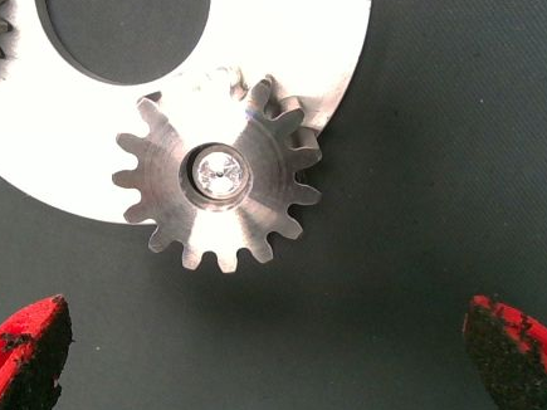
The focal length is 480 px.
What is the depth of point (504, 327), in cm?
8.5
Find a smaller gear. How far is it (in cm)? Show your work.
Pixel: (224, 151)
Opposite edges: (140, 201), (315, 143)
Apparent size = √((315 - 140)² + (201 - 143)²) = 184 px
True size ≈ 4.6 cm
Distance = focal length × true size / apparent size = 480 × 4.6 / 184 = 12.0 cm
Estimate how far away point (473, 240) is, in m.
0.152
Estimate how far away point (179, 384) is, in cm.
17.4
